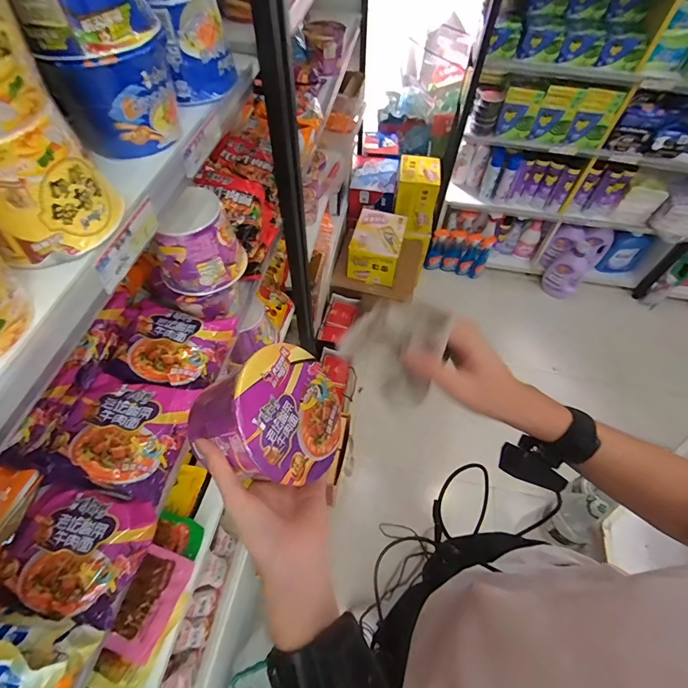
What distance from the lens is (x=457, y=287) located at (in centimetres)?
209.7

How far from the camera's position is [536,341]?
1.955m

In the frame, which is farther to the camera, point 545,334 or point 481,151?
point 545,334

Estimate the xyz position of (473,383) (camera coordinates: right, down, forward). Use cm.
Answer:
(11.6, 3.5, 35.2)

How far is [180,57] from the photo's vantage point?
49.0 cm

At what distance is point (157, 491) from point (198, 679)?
2.191ft

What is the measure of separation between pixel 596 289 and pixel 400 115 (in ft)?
4.383

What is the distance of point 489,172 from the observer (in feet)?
5.863

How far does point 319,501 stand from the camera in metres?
0.386

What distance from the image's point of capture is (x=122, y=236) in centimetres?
38.2

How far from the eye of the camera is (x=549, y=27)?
1323mm

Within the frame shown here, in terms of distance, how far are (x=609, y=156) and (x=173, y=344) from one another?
1.743 m

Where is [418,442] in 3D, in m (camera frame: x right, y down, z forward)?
(0.347, 0.461, 1.842)

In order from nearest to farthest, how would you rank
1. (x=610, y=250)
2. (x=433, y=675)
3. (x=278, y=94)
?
(x=433, y=675) → (x=278, y=94) → (x=610, y=250)

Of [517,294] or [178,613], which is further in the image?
[517,294]

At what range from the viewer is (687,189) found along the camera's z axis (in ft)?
5.344

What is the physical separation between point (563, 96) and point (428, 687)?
1762 mm

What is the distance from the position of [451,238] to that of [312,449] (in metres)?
1.817

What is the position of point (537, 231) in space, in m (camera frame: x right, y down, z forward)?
(0.975, -0.568, 1.978)

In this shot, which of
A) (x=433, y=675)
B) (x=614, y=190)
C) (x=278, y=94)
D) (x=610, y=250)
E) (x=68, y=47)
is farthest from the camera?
(x=610, y=250)

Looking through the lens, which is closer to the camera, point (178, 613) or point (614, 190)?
point (178, 613)

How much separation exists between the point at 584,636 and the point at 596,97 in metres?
1.713

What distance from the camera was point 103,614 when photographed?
0.443m
